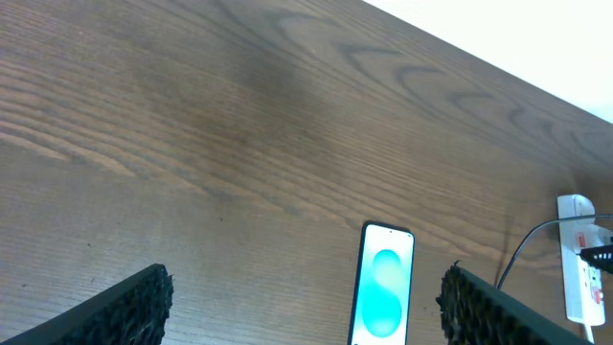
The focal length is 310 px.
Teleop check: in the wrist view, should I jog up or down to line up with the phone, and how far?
22.6 cm down
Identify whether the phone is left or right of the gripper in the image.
right
